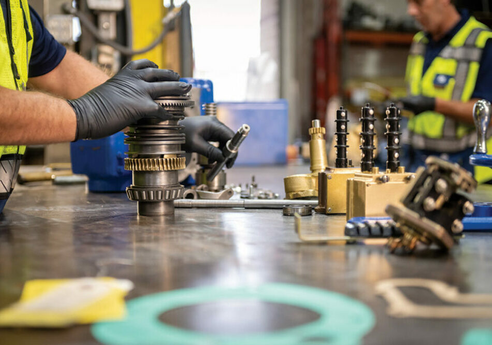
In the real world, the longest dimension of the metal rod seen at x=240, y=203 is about twenty-five centimetres.
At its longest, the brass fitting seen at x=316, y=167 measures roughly fourteen centimetres.
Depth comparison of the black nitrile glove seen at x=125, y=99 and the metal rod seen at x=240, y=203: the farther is the metal rod.
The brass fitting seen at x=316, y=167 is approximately six centimetres in width.
